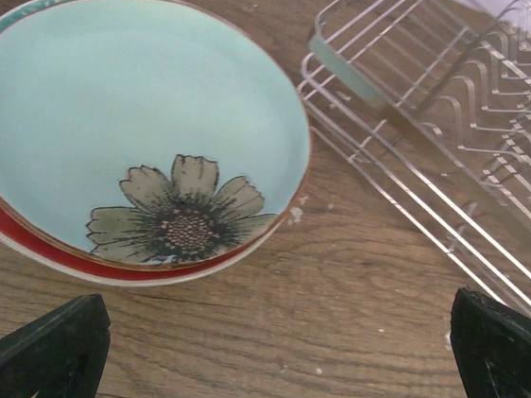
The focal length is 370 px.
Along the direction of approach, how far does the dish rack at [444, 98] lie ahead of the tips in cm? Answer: around 34 centimetres
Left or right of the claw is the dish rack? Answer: right
